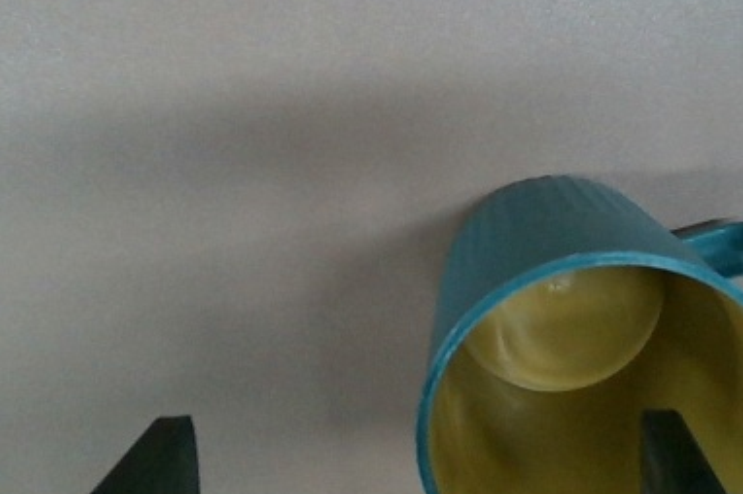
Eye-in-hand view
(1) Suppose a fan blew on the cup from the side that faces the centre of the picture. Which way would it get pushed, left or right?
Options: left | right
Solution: right
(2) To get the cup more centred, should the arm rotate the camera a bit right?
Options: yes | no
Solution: yes
